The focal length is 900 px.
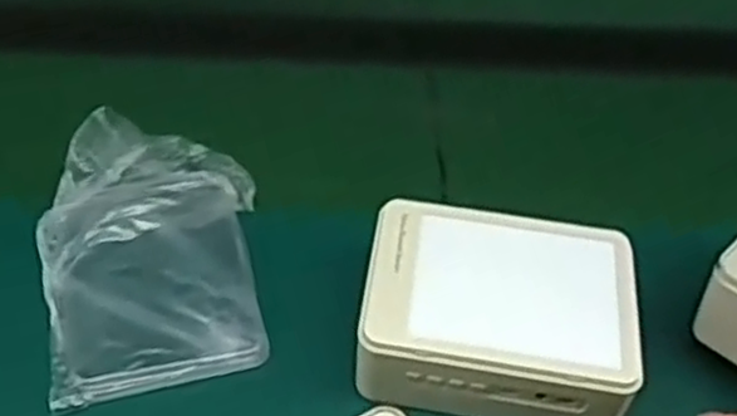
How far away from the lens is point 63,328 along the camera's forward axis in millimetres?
496

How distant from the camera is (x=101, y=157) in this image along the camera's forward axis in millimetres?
546

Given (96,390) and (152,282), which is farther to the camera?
(152,282)

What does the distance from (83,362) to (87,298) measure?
0.146ft

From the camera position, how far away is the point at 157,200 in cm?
55.7

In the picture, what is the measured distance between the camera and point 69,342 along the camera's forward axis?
1.627 ft

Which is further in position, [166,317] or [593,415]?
[166,317]

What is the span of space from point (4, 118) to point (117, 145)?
37.2cm

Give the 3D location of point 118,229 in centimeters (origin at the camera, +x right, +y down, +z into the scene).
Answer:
(-15.0, 1.3, 53.7)

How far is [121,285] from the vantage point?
0.52m

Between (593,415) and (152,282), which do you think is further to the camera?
(152,282)

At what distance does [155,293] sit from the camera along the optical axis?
1.712 ft

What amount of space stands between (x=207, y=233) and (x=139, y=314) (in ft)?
0.22

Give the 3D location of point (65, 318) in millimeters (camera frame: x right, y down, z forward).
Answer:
(-170, 62, 500)

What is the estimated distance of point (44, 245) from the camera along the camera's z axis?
52.5 cm

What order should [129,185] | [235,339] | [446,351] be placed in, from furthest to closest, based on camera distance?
[129,185], [235,339], [446,351]

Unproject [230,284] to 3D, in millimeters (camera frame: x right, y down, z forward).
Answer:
(-80, 44, 522)

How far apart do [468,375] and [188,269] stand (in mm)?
181

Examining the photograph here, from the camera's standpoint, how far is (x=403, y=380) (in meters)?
0.47

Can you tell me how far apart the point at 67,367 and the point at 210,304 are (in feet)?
0.29

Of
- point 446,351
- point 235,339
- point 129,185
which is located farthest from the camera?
point 129,185

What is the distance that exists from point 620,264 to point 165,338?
9.99 inches

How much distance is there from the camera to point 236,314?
514 millimetres
